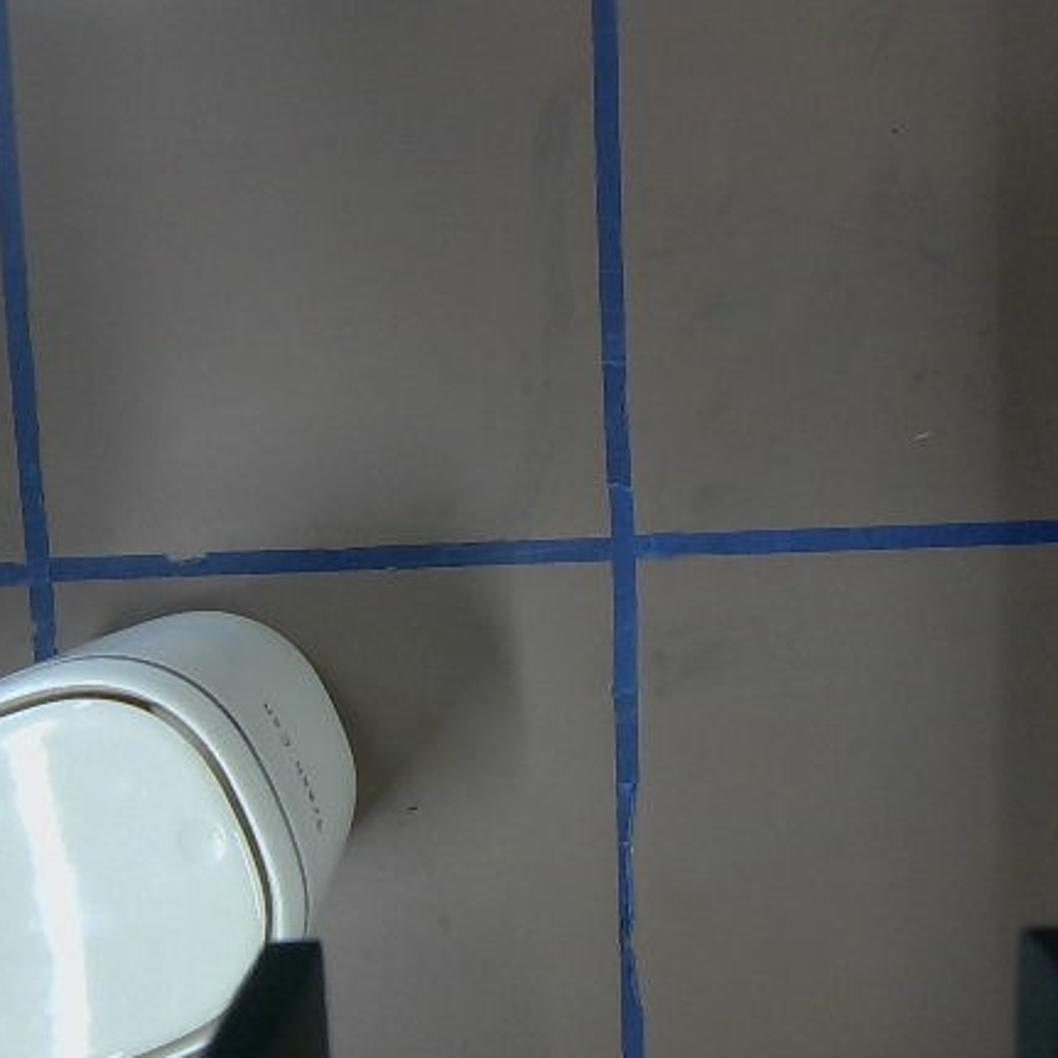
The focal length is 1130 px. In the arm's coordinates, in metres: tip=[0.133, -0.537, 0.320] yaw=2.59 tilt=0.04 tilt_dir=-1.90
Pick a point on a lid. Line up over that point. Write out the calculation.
Lid: at (69, 889)
Spot straight below the gripper: (617, 641)
Offset right in the picture ≈ -0.173 m
Offset up in the picture ≈ -0.055 m
Picture right, in the arm's axes = (cos(yaw), sin(yaw)) = (cos(2.59), sin(2.59)) = (-0.852, 0.524)
Picture up, in the arm's axes = (-sin(yaw), cos(yaw)) = (-0.524, -0.852)
Move = offset right × picture right + offset up × picture up = -0.173 × (-0.852, 0.524) + (-0.055) × (-0.524, -0.852) = (0.176, -0.044) m
New position = tip + move = (0.133, -0.537) + (0.176, -0.044) = (0.309, -0.581) m
Distance to move = √(0.176² + (-0.044)²) = 0.181 m
Lined up before moving (within 0.02 m)? 0.181 ≥ 0.02, so no
